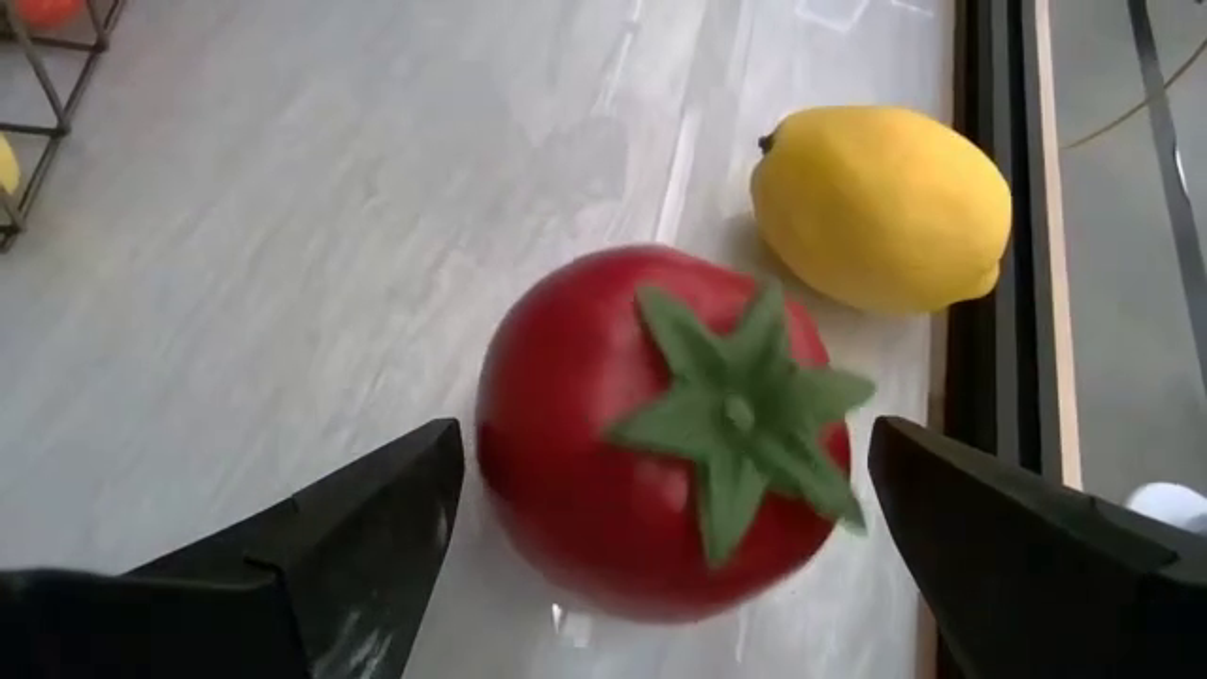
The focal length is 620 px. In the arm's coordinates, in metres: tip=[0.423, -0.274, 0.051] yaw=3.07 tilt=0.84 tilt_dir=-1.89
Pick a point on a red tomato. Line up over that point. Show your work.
Red tomato: pixel (659, 434)
Spot straight below the gripper: (670, 447)
Offset right in the image ~ -0.008 m
Offset up in the image ~ -0.003 m
Image right, in the arm's axes = (cos(yaw), sin(yaw)) = (cos(3.07), sin(3.07)) = (-0.997, 0.072)
Image up, in the arm's axes = (-sin(yaw), cos(yaw)) = (-0.072, -0.997)
Move = offset right * image right + offset up * image up = -0.008 * (-0.997, 0.072) + (-0.003) * (-0.072, -0.997) = (0.008, 0.002) m
New position = tip + move = (0.423, -0.274) + (0.008, 0.002) = (0.431, -0.272) m
Length of the move = sqrt(0.008**2 + 0.002**2) = 0.008 m
Lined up before the move (within 0.02 m)? 0.008 < 0.02, so yes
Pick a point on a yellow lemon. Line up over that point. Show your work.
Yellow lemon: pixel (877, 204)
Spot straight below the gripper: (670, 447)
Offset right in the image ~ 0.055 m
Offset up in the image ~ 0.065 m
Image right, in the arm's axes = (cos(yaw), sin(yaw)) = (cos(3.07), sin(3.07)) = (-0.997, 0.072)
Image up, in the arm's axes = (-sin(yaw), cos(yaw)) = (-0.072, -0.997)
Move = offset right * image right + offset up * image up = 0.055 * (-0.997, 0.072) + 0.065 * (-0.072, -0.997) = (-0.060, -0.061) m
New position = tip + move = (0.423, -0.274) + (-0.060, -0.061) = (0.363, -0.335) m
Length of the move = sqrt((-0.060)**2 + (-0.061)**2) = 0.086 m
Lined up before the move (within 0.02 m)? 0.086 >= 0.02, so no
